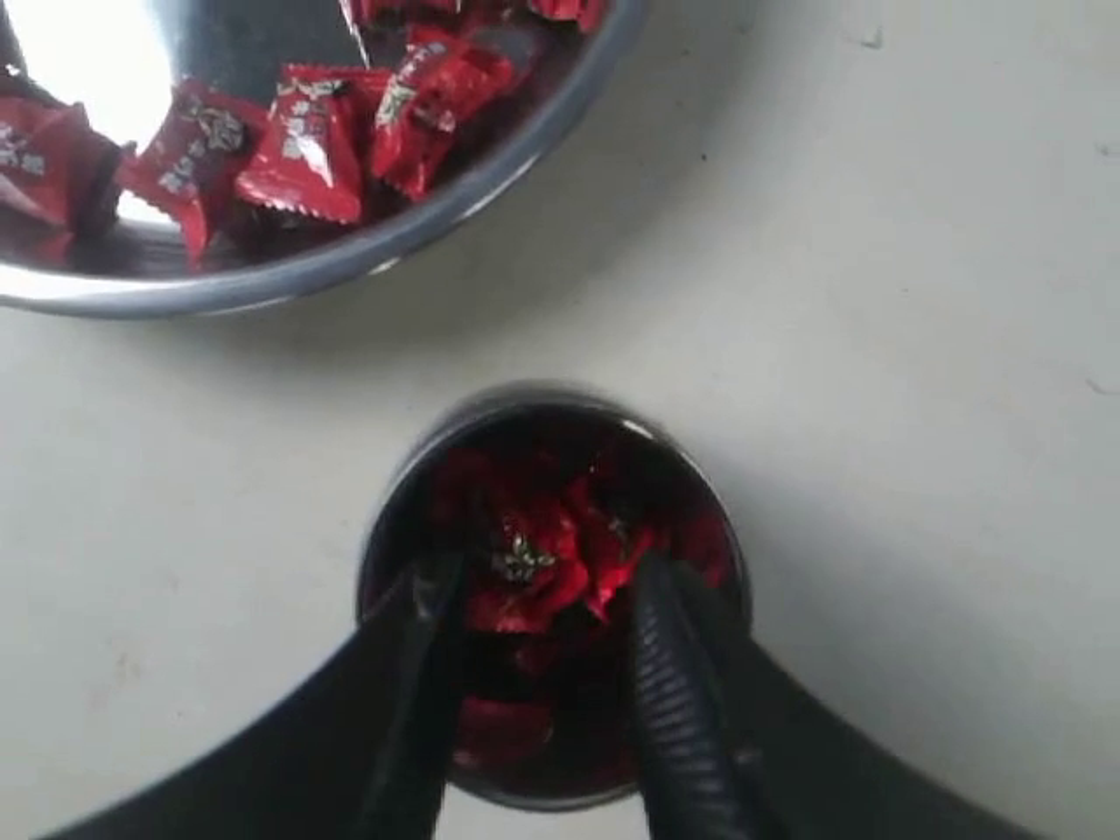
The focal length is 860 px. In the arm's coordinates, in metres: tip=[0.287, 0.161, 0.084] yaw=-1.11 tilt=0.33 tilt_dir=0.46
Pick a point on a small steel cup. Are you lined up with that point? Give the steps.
Small steel cup: pixel (527, 408)
Spot straight below the gripper: (551, 538)
Error right in the picture ≈ -0.005 m
Error up in the picture ≈ 0.026 m
Picture right, in the arm's axes = (cos(yaw), sin(yaw)) = (cos(-1.11), sin(-1.11)) = (0.445, -0.896)
Picture up, in the arm's axes = (-sin(yaw), cos(yaw)) = (0.896, 0.445)
Move = error right · picture right + error up · picture up = -0.005 · (0.445, -0.896) + 0.026 · (0.896, 0.445) = (0.021, 0.016) m
New position = tip + move = (0.287, 0.161) + (0.021, 0.016) = (0.308, 0.177) m
Distance to move = √(0.021² + 0.016²) = 0.026 m
Lined up (within 0.02 m)? 0.026 ≥ 0.02, so no
